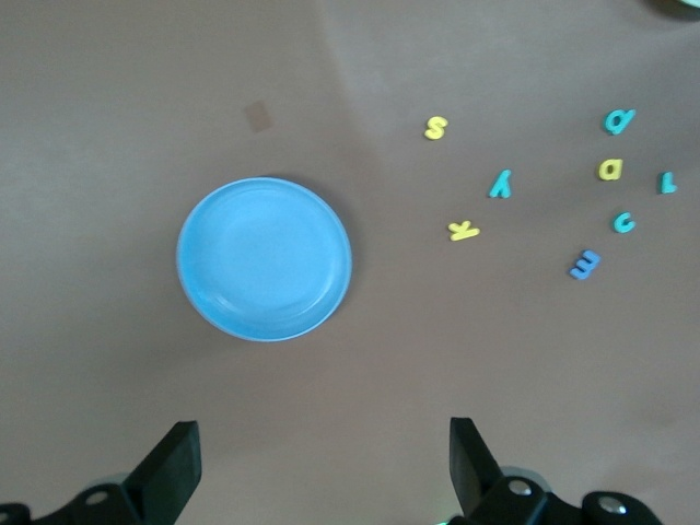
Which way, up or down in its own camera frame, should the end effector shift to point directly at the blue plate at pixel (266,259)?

up

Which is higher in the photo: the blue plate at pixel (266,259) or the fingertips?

the blue plate at pixel (266,259)

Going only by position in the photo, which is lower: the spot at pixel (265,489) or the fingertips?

the spot at pixel (265,489)

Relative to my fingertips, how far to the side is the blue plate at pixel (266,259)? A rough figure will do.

9 cm to the left

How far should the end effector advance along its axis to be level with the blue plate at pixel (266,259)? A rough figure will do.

35 cm

